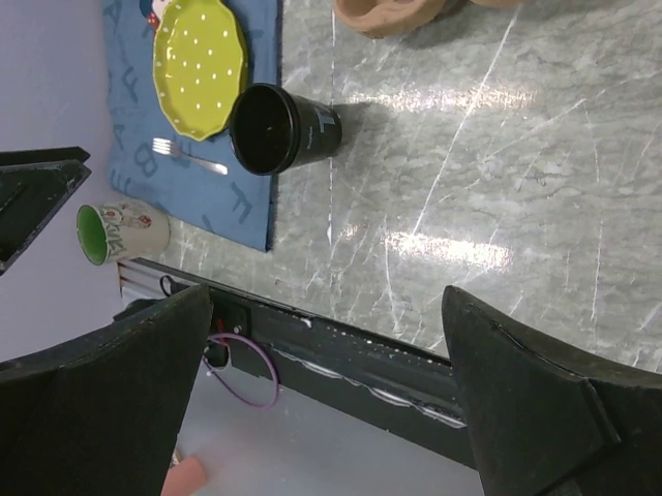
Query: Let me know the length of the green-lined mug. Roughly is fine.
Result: 15 cm
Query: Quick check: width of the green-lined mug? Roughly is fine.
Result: 9 cm
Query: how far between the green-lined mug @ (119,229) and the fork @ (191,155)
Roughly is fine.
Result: 17 cm
